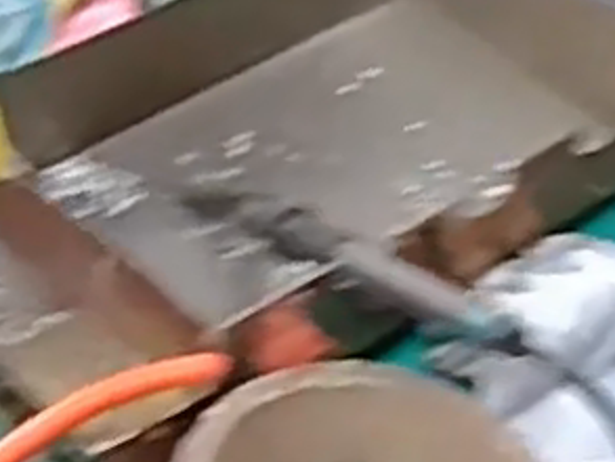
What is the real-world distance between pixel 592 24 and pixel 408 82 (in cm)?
8.8

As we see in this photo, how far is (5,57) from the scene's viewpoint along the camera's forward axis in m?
0.583

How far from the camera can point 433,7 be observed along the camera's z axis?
0.708 metres

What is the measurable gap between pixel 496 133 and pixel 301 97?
91 millimetres

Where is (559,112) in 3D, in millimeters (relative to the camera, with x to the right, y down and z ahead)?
(115, -54, 667)

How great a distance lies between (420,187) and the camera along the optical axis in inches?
24.70

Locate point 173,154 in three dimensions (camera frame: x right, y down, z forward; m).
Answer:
(-0.059, -0.033, 0.628)

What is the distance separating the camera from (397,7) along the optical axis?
2.330 ft

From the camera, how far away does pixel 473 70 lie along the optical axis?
27.03 inches

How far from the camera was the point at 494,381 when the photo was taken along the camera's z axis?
1.764 ft

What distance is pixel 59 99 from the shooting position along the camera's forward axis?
639 millimetres

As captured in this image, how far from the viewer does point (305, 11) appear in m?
0.704

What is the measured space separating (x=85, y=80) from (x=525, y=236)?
0.209 meters

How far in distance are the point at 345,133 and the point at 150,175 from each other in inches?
3.85

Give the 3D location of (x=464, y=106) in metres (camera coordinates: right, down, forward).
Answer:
(0.073, -0.058, 0.673)

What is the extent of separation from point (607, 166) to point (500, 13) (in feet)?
0.307

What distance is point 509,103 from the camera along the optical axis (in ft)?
2.203

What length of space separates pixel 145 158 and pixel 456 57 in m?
0.165
